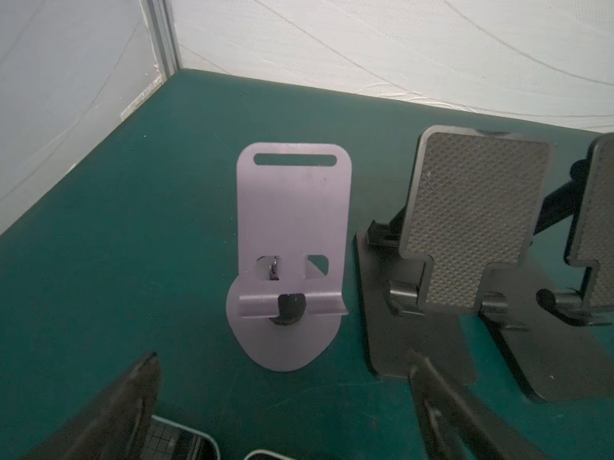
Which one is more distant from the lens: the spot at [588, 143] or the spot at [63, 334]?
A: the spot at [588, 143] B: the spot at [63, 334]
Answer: A
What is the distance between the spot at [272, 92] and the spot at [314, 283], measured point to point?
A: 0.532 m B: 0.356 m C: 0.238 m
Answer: B
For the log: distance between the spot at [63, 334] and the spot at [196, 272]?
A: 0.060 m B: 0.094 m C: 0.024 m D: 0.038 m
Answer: B
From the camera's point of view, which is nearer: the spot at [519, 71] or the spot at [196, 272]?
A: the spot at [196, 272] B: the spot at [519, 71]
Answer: A
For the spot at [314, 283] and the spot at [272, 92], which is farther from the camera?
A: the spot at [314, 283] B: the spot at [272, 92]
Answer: B
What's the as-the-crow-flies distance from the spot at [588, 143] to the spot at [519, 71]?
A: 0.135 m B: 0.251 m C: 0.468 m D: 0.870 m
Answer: A
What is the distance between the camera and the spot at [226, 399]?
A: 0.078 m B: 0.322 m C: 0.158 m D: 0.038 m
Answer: C
